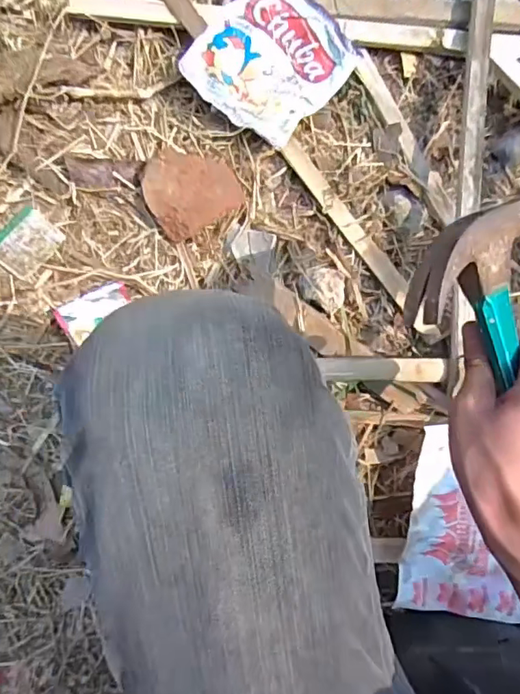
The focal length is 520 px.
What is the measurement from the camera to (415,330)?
21.74 inches

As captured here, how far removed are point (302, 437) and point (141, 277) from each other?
14.97 inches

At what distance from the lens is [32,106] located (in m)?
0.482

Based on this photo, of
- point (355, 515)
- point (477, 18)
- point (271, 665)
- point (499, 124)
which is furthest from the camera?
point (499, 124)

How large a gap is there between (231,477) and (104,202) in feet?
1.384

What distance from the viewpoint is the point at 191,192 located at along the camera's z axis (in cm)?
48.9

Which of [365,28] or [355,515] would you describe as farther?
[365,28]

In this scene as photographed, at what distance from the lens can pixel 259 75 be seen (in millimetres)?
484

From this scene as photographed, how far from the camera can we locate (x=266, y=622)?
0.186 metres

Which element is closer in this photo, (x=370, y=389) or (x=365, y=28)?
(x=365, y=28)

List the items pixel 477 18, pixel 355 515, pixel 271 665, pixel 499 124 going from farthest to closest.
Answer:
pixel 499 124, pixel 477 18, pixel 355 515, pixel 271 665

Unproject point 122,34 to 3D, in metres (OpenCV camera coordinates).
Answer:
(-0.128, -0.292, 0.487)

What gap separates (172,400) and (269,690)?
11.3cm

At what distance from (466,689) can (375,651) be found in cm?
28.2

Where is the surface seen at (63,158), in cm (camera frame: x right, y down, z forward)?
(-18.6, -17.9, 49.4)

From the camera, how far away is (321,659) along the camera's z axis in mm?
200

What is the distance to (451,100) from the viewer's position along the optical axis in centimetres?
51.1

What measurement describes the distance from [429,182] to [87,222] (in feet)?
1.133

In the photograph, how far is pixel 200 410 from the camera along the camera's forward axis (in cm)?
17.4

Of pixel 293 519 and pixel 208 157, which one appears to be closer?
pixel 293 519

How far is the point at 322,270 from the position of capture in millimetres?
524

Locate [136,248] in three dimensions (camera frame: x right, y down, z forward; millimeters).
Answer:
(-126, -101, 530)

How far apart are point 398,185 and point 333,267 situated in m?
0.100
